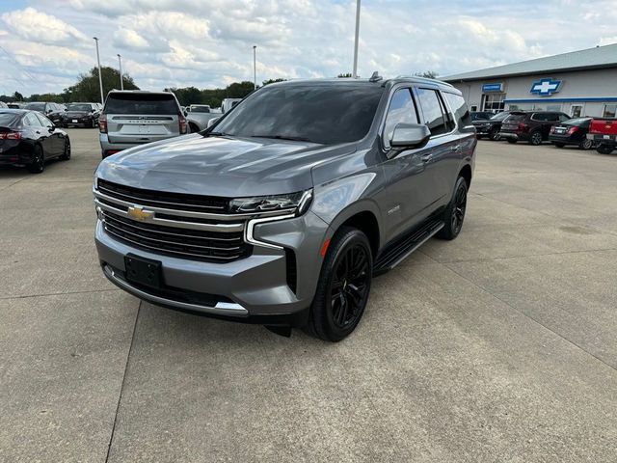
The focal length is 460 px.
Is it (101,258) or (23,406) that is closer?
(23,406)

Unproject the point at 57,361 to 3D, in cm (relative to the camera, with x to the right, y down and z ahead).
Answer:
(-170, 88, 308)

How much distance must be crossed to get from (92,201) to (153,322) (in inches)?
202

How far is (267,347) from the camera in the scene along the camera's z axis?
3320mm

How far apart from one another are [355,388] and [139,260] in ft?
5.26

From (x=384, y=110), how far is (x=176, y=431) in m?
2.85

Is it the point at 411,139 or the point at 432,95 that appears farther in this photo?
the point at 432,95

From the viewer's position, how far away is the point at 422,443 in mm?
2420

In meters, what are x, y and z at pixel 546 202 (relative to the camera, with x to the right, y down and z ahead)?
(4.66, -0.58, 8.92)

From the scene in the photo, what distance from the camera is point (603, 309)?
412 cm

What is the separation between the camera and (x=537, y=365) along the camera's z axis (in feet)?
10.4

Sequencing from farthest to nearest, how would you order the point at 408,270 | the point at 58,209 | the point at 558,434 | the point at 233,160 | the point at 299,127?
1. the point at 58,209
2. the point at 408,270
3. the point at 299,127
4. the point at 233,160
5. the point at 558,434

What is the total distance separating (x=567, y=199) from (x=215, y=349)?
859 centimetres

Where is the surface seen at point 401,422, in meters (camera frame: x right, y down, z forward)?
(0.53, 1.08, 2.58)

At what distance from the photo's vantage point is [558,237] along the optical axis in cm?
640

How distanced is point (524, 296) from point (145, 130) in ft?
27.7

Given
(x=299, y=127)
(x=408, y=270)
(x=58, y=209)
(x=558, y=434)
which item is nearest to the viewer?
(x=558, y=434)

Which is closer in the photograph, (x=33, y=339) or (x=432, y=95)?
(x=33, y=339)

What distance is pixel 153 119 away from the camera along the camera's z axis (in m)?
9.94

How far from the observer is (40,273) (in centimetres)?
458

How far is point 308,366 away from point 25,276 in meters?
3.15

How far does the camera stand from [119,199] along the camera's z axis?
3066 millimetres

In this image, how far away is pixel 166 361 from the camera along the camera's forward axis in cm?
312
